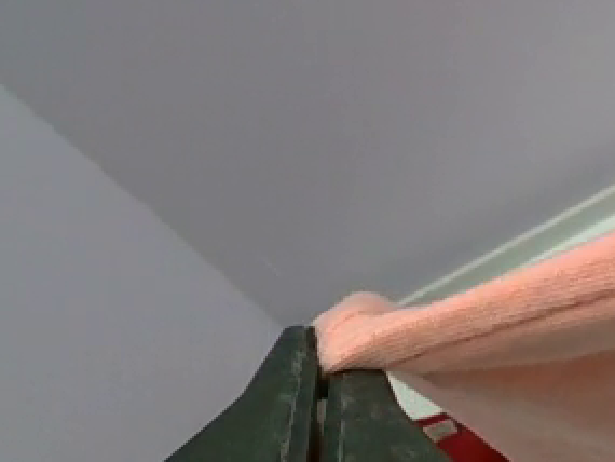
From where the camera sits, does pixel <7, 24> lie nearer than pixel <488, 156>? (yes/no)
Yes
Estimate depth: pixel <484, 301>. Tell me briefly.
Approximately 11.7 centimetres.
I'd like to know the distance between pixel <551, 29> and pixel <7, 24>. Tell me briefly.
Around 41.4 centimetres.
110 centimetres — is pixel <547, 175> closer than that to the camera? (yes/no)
Yes
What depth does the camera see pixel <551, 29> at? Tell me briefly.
I'd say 66.4 centimetres.
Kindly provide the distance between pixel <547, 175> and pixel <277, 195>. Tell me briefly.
24.5 centimetres or so.
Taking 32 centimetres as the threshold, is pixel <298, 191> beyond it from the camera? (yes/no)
Yes
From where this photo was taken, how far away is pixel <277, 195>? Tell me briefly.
That's 75.6 centimetres.
